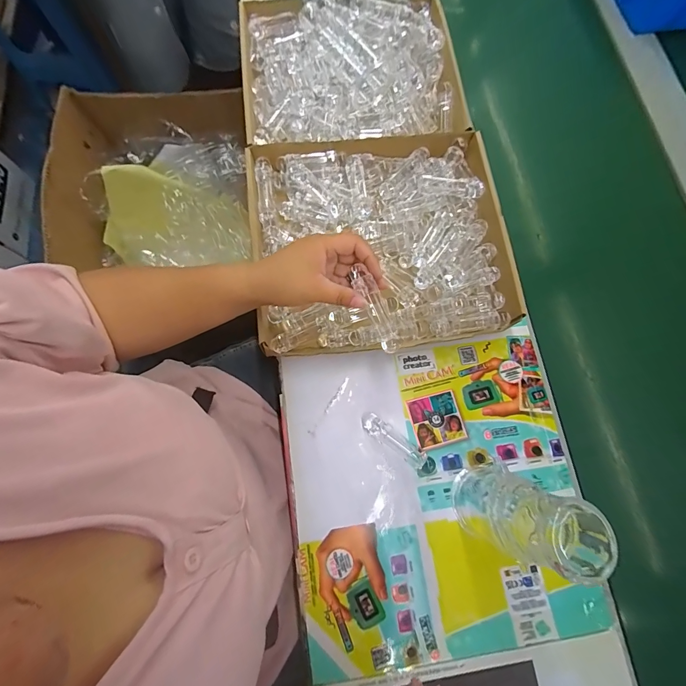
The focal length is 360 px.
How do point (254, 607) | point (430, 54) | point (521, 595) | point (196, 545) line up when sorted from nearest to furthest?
1. point (196, 545)
2. point (254, 607)
3. point (521, 595)
4. point (430, 54)

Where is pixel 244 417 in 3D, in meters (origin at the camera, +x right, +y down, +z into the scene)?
(-0.138, 0.104, 0.503)

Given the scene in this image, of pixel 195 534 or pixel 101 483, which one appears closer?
pixel 101 483

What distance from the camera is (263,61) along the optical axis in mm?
523

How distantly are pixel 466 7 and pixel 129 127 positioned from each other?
82.2 centimetres

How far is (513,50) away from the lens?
81.8 cm

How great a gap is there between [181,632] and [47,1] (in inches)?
63.92

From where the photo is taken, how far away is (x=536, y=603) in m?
0.389

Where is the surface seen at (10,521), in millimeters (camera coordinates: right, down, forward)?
(-170, 91, 183)

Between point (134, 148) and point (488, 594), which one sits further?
point (134, 148)

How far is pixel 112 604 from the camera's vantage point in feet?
0.702

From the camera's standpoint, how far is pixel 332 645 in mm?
373

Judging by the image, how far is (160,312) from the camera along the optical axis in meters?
0.365

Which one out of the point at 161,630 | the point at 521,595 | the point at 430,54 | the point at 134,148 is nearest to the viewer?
the point at 161,630

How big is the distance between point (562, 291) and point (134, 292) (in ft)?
3.250

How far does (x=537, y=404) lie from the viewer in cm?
44.4

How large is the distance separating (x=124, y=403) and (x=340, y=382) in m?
0.240

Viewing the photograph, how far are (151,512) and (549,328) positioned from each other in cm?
101.1

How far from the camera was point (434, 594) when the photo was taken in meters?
0.389

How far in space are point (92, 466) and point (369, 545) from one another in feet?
0.975

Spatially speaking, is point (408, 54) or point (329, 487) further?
point (408, 54)

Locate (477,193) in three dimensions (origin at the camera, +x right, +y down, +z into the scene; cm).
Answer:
(17.0, -18.8, 45.3)

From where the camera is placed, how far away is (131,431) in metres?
0.253
